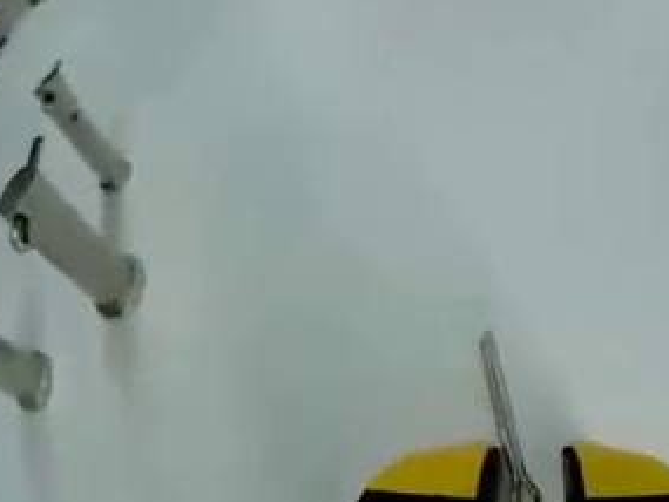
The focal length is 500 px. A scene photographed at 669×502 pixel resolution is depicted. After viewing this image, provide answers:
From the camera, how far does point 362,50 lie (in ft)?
0.723

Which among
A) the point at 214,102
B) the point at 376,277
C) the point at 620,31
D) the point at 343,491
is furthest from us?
the point at 214,102

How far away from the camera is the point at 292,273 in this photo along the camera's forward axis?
16.7 cm

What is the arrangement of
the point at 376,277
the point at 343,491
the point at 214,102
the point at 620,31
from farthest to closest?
the point at 214,102
the point at 620,31
the point at 376,277
the point at 343,491

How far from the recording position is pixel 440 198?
6.47 inches

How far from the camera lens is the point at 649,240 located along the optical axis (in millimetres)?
133

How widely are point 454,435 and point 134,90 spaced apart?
0.247 meters

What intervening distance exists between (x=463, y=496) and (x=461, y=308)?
0.066m

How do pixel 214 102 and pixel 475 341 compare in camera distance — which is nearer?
pixel 475 341

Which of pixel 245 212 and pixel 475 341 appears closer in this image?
pixel 475 341

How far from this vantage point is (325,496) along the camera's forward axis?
12.7 cm

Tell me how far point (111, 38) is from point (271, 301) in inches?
10.82

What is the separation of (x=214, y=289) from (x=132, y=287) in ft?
0.116

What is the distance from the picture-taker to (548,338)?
12.9cm

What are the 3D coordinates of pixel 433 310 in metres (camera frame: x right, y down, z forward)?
(0.029, 0.018, 0.145)

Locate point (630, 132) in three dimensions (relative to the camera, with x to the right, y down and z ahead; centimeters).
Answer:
(10.7, -4.5, 15.6)

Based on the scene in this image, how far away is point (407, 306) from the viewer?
0.486 ft

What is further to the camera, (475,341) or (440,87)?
(440,87)

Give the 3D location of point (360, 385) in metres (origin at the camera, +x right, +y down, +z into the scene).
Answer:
(0.006, 0.038, 0.140)

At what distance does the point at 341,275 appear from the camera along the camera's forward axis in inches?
6.33

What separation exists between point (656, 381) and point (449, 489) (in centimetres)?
7.1

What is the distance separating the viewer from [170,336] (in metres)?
0.170
